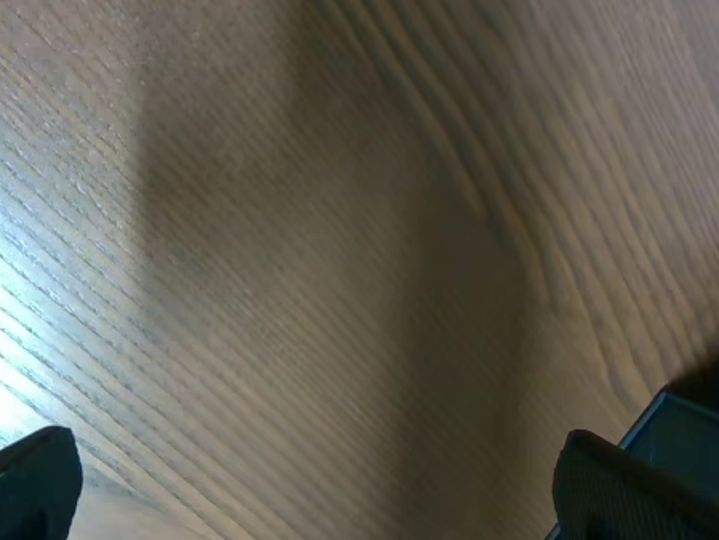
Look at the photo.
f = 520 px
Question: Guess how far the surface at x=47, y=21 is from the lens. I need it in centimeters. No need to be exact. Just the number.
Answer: 15

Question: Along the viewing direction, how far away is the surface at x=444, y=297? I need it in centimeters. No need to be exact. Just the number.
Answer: 24

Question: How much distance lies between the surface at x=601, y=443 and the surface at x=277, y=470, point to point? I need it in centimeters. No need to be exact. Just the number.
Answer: 16

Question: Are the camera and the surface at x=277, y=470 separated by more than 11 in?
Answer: no

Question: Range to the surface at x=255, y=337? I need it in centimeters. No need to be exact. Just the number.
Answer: 21

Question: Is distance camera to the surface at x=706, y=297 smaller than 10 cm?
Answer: no

